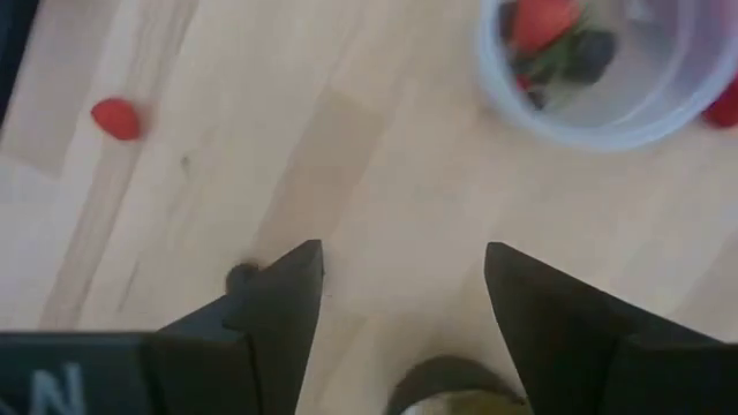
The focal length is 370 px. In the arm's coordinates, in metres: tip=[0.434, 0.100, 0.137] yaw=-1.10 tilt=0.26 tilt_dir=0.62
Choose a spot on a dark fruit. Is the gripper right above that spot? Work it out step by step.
Dark fruit: pixel (588, 58)
Where the gripper would land: (393, 211)
Offset right in the image: about 0.107 m
Offset up in the image: about 0.089 m
Image right, in the arm's axes = (cos(yaw), sin(yaw)) = (cos(-1.10), sin(-1.10)) = (0.454, -0.891)
Image up, in the arm's axes = (-sin(yaw), cos(yaw)) = (0.891, 0.454)
Move = offset right * image right + offset up * image up = 0.107 * (0.454, -0.891) + 0.089 * (0.891, 0.454) = (0.128, -0.055) m
Target = tip + move = (0.434, 0.100) + (0.128, -0.055) = (0.562, 0.045) m
Distance to move = sqrt(0.128^2 + (-0.055)^2) = 0.139 m
Lined up (within 0.02 m)? 0.139 >= 0.02, so no
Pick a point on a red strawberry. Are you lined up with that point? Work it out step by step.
Red strawberry: pixel (113, 113)
Where the gripper would land: (393, 211)
Offset right in the image: about -0.176 m
Offset up in the image: about 0.064 m
Image right, in the arm's axes = (cos(yaw), sin(yaw)) = (cos(-1.10), sin(-1.10)) = (0.454, -0.891)
Image up, in the arm's axes = (-sin(yaw), cos(yaw)) = (0.891, 0.454)
Move = offset right * image right + offset up * image up = -0.176 * (0.454, -0.891) + 0.064 * (0.891, 0.454) = (-0.023, 0.186) m
Target = tip + move = (0.434, 0.100) + (-0.023, 0.186) = (0.411, 0.286) m
Distance to move = sqrt((-0.023)^2 + 0.186^2) = 0.187 m
Lined up (within 0.02 m)? 0.187 >= 0.02, so no
